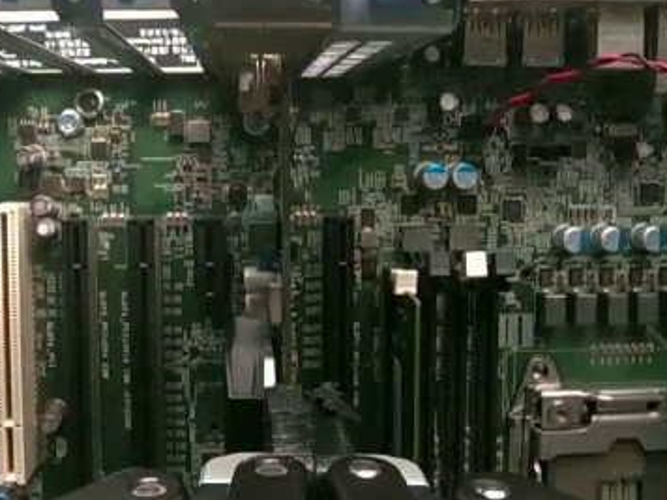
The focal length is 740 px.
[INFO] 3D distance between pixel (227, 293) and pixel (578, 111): 127 mm
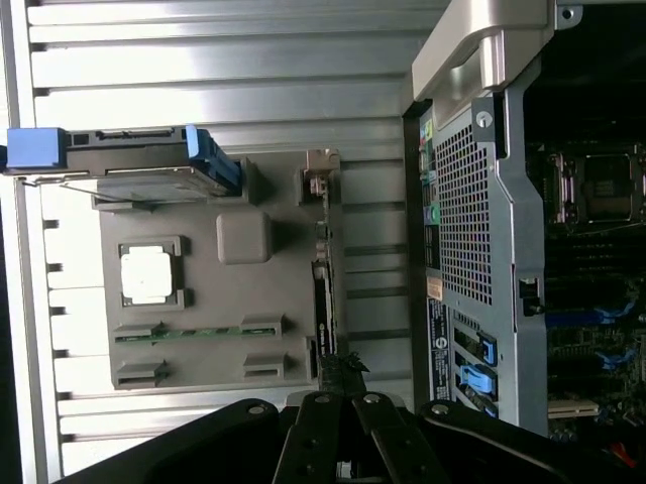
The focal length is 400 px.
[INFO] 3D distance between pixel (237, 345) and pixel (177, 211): 133 mm
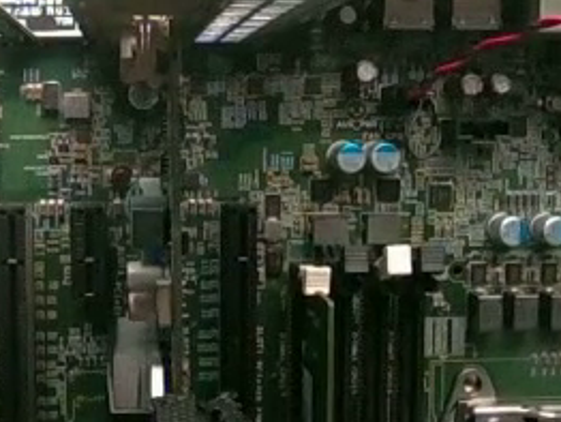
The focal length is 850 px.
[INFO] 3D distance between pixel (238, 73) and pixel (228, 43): 9 mm
